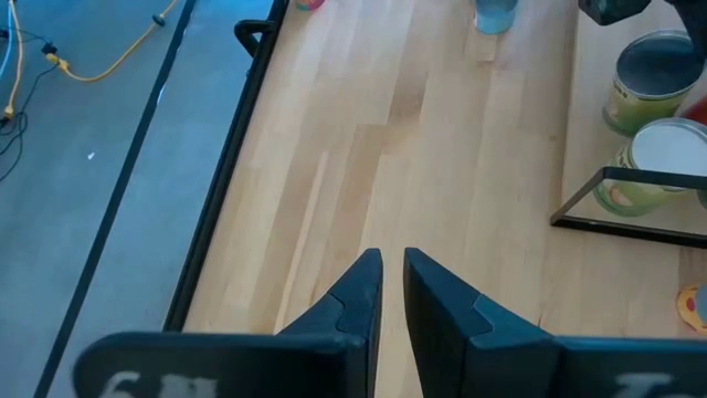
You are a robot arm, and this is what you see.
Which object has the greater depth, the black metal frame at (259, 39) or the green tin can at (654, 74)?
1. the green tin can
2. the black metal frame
2
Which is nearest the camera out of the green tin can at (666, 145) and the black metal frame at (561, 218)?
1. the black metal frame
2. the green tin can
2
